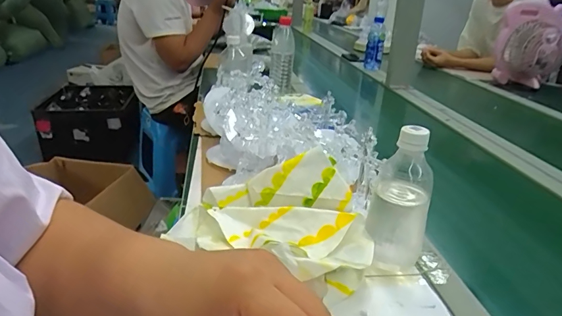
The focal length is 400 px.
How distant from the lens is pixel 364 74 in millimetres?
1662

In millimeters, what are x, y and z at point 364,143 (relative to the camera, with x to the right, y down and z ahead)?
(118, -21, 567)

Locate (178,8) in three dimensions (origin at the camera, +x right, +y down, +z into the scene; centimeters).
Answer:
(-38.7, -56.7, 151.2)

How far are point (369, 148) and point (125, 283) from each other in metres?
0.396

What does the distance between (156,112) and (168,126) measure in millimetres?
82

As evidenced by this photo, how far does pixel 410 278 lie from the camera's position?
47.5 cm

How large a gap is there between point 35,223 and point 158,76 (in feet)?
4.667

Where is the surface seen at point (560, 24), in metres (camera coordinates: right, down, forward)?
(1.002, -0.478, 1.433)

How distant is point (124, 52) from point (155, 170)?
0.558 meters

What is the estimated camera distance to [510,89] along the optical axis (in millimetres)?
1523

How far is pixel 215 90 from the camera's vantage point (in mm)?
868

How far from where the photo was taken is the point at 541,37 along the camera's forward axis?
4.376ft

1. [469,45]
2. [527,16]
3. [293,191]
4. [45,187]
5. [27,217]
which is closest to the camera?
[27,217]

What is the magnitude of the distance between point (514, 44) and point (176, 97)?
1.334 metres

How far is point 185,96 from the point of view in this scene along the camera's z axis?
5.344 ft

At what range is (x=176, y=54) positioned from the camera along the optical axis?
1.564 metres

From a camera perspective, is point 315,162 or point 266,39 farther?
point 266,39

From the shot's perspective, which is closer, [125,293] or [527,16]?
[125,293]

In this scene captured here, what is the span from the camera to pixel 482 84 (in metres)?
1.593

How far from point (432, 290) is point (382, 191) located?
12.4 centimetres

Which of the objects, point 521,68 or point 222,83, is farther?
point 521,68

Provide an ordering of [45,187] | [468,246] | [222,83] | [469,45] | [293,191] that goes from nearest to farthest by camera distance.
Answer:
[45,187]
[293,191]
[468,246]
[222,83]
[469,45]

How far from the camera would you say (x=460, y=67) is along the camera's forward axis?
183.8 centimetres
